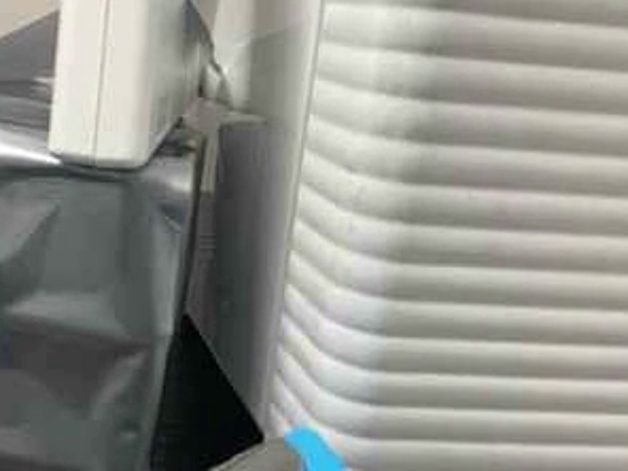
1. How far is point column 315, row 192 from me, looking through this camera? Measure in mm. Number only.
199
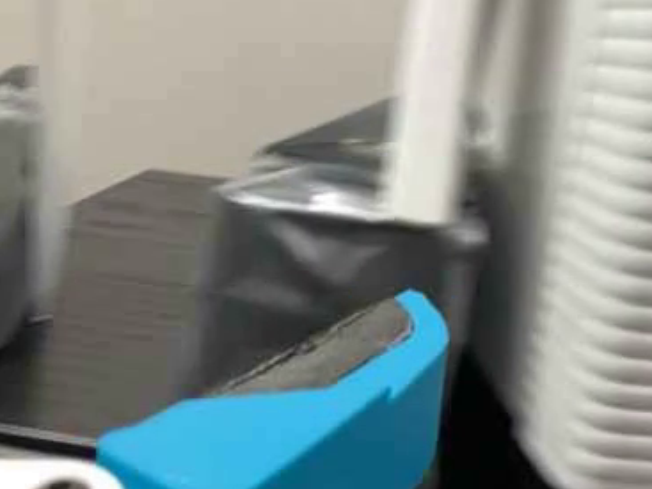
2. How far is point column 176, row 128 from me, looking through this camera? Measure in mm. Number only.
1009
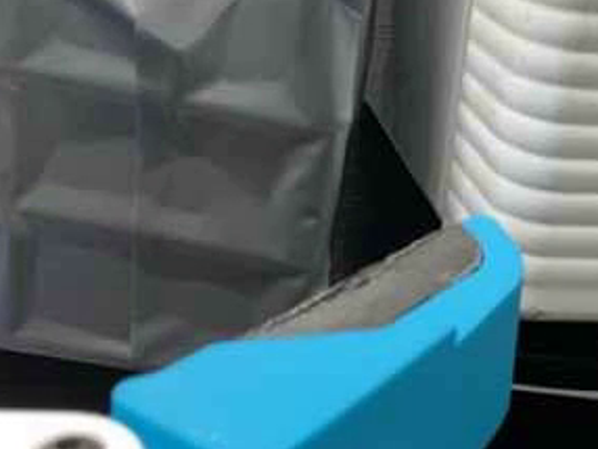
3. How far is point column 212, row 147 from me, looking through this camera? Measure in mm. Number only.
209
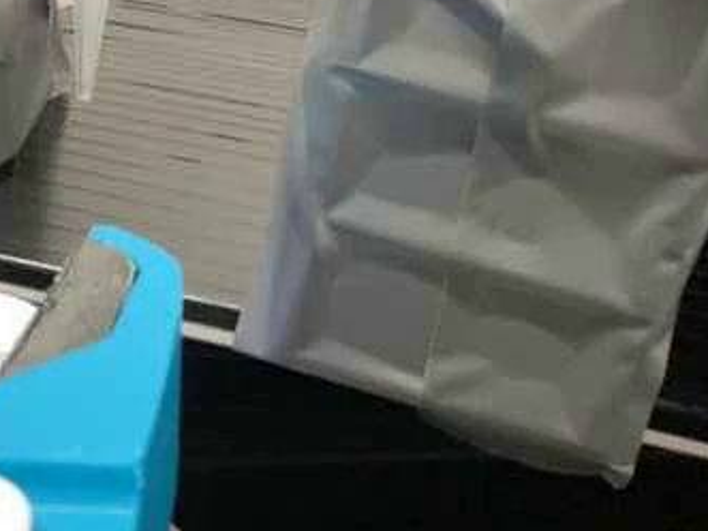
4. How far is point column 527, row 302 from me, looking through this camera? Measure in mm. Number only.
207
